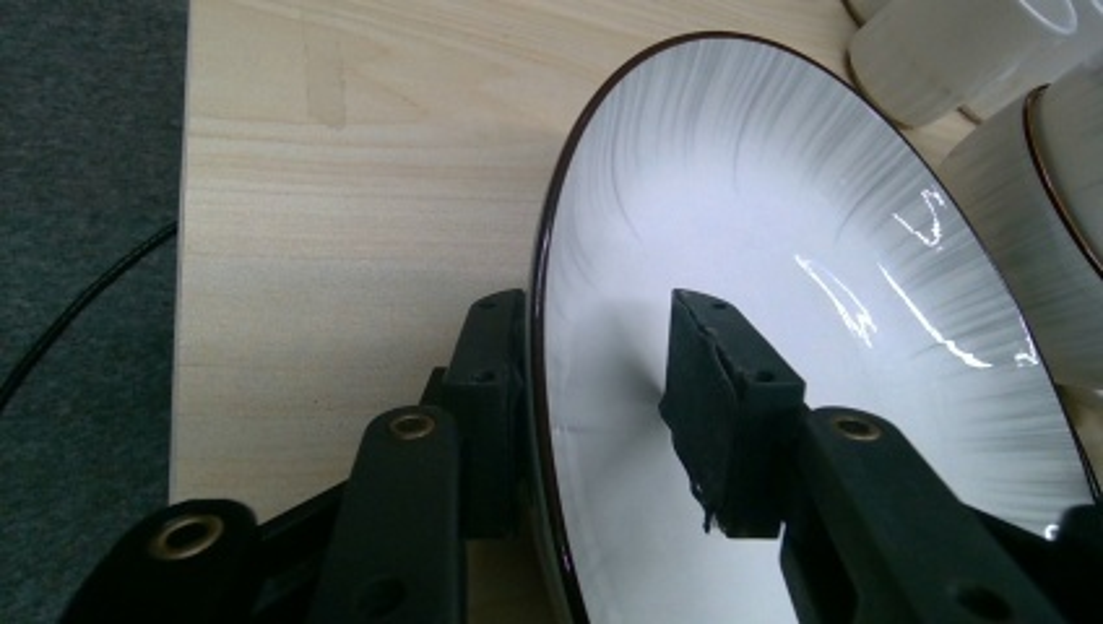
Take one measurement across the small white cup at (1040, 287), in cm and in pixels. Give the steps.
True size ~ 9.8 cm
Edge pixels: (987, 121), (1072, 384)
Apparent size = sqrt((1072 - 987)**2 + (384 - 121)**2) = 276 px
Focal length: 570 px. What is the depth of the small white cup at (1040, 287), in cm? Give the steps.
Depth = focal length * true size / apparent size = 570 * 9.8 / 276 = 20.2 cm
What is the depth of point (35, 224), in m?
0.650
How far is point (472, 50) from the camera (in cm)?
18.2
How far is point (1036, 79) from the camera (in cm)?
29.7
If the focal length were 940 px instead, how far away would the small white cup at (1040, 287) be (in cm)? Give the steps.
Depth = focal length * true size / apparent size = 940 * 9.8 / 276 = 33.4 cm
